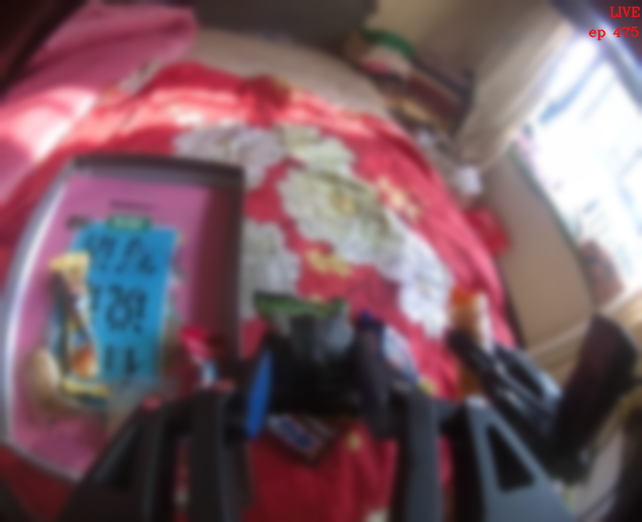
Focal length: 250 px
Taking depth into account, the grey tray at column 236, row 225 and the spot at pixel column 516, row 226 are 1691mm apart.
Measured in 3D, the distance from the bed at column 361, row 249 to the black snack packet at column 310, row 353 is 192mm.
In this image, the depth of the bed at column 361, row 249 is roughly 277mm.
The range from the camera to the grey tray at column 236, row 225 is 210mm.
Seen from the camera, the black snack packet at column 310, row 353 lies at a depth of 103mm.
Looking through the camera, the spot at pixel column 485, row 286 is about 354mm away.
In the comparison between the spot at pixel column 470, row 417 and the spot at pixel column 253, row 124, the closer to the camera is the spot at pixel column 470, row 417.
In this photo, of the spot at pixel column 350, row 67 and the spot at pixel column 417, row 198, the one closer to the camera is the spot at pixel column 417, row 198.
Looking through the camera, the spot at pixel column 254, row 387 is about 78mm away.
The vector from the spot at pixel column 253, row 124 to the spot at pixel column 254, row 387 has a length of 387mm.
